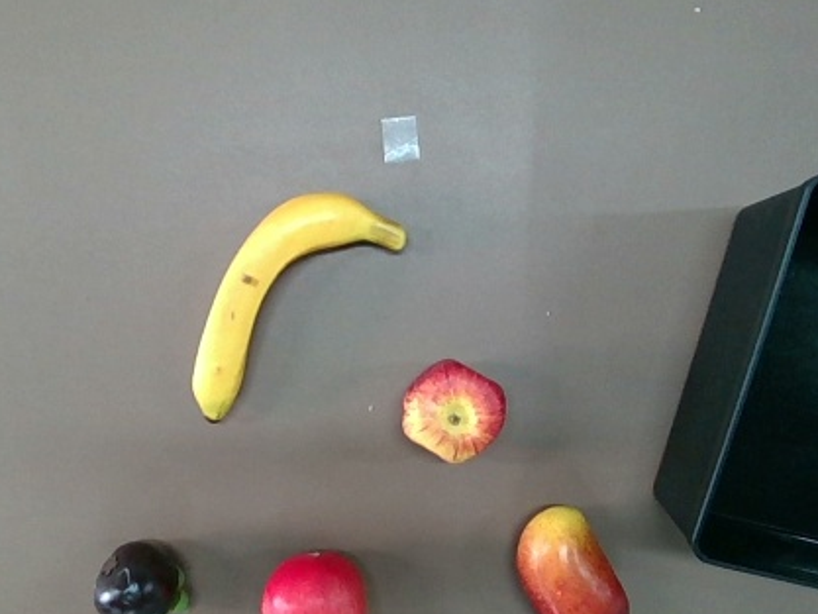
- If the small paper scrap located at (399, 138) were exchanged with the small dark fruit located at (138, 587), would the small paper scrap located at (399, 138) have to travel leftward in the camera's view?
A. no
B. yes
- B
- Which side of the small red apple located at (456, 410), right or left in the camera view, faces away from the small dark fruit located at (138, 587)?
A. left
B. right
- B
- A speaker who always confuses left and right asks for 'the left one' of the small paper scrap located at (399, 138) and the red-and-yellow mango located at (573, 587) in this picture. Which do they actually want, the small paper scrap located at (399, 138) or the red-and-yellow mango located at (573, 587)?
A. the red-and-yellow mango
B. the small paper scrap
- A
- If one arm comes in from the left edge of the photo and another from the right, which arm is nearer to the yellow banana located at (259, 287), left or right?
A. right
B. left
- B
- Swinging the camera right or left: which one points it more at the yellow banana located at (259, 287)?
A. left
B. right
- A
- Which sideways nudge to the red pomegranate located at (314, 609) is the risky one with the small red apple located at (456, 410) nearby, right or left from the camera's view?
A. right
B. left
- A
